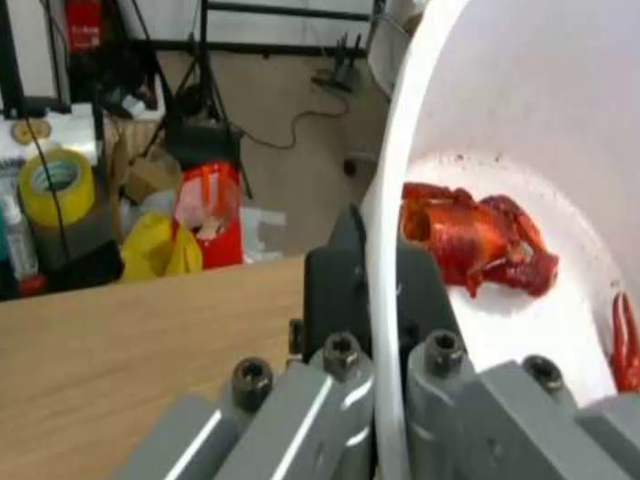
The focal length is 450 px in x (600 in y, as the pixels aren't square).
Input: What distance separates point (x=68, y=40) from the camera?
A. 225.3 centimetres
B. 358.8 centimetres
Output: A. 225.3 centimetres
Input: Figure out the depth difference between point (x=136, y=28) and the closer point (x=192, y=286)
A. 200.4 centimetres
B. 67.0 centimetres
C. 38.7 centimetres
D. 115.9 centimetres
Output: A. 200.4 centimetres
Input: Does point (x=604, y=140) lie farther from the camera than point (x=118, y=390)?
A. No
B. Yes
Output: A. No
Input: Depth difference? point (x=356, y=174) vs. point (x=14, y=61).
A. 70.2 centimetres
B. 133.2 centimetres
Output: B. 133.2 centimetres
